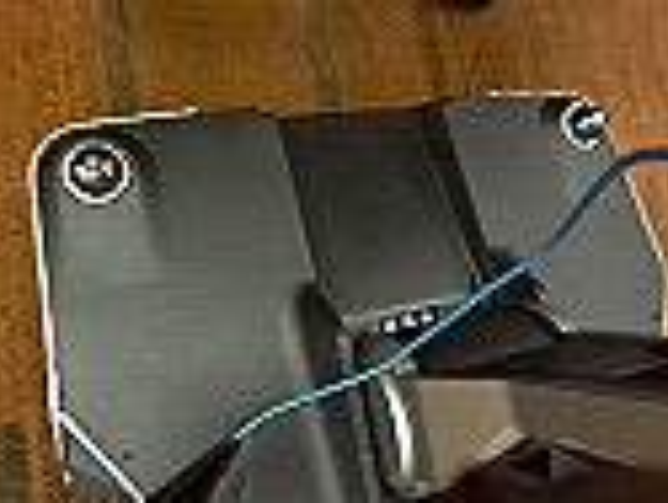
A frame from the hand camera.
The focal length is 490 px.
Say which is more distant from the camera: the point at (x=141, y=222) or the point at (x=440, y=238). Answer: The point at (x=440, y=238).
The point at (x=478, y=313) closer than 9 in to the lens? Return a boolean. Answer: False
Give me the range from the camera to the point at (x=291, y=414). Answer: About 15.4 in.
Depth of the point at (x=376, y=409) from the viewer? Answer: About 13.9 in.
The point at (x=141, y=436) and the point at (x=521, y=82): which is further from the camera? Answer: The point at (x=521, y=82).
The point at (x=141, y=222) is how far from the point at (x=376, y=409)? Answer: About 9.8 in.
